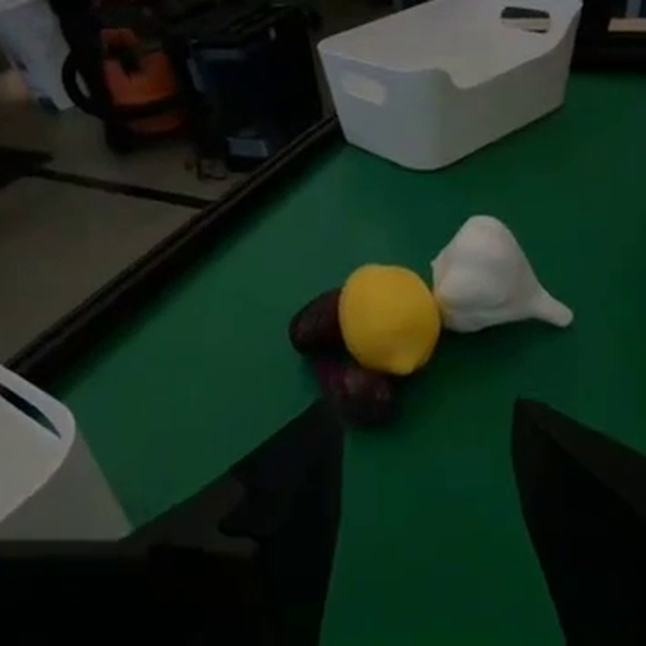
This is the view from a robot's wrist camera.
If I pad the canvas so the garlic bulb ends up centred, which side needs no padding, right or left?
Answer: left
To set a sponge in the same half of the image as the garlic bulb, should the robot put it in the left or right half?
Answer: right
